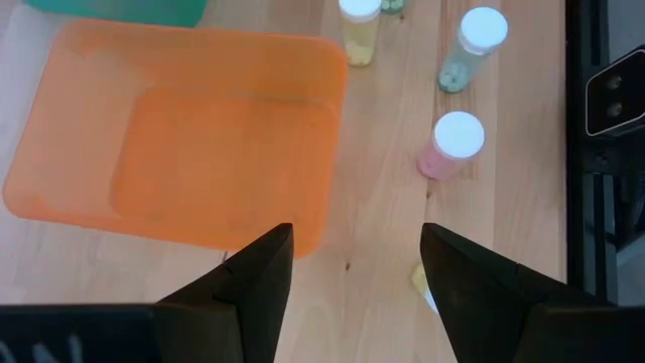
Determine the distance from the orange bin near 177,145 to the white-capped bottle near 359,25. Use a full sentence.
The real-world distance between the orange bin near 177,145 and the white-capped bottle near 359,25 is approximately 162 mm.
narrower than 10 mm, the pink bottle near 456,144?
No.
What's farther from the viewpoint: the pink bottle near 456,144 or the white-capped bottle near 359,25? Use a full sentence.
For the pink bottle near 456,144 versus the white-capped bottle near 359,25, the deeper object is the white-capped bottle.
